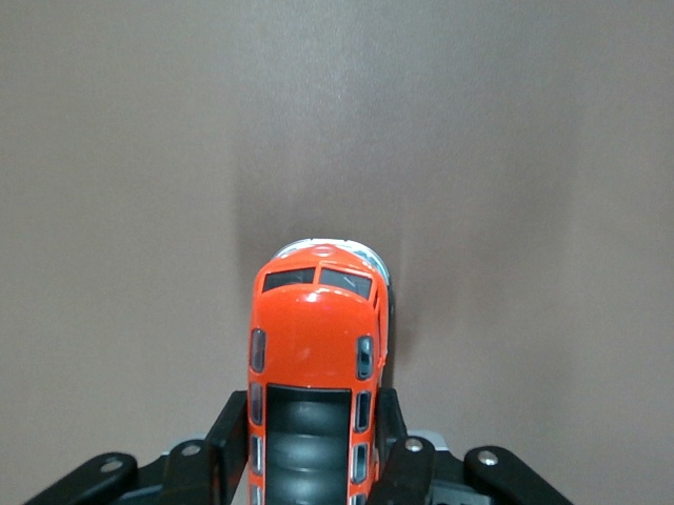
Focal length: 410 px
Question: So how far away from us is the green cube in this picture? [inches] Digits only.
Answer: Not visible

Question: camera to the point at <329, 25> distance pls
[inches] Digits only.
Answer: 6.3

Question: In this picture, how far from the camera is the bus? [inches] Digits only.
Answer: 5.1

